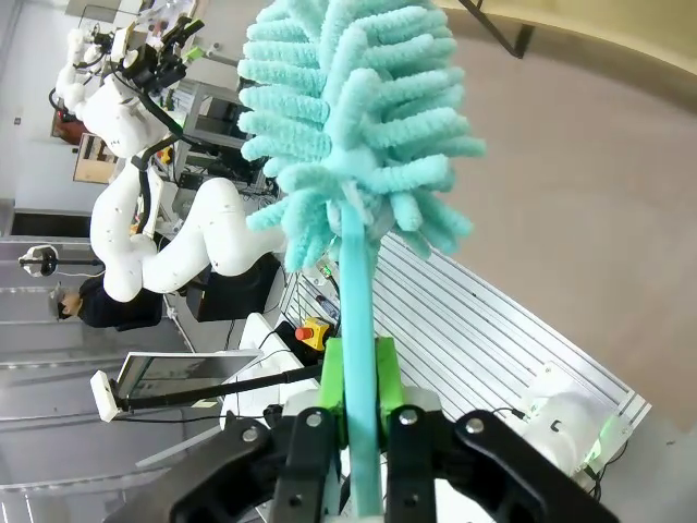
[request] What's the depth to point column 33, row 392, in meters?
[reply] 2.60 meters.
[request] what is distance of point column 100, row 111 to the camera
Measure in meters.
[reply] 0.67 meters.
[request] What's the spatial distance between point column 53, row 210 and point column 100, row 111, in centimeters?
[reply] 588 centimeters.
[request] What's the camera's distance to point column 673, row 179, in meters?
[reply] 0.42 meters.
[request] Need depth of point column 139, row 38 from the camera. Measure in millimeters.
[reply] 607 millimeters.
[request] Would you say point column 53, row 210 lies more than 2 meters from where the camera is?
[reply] Yes.
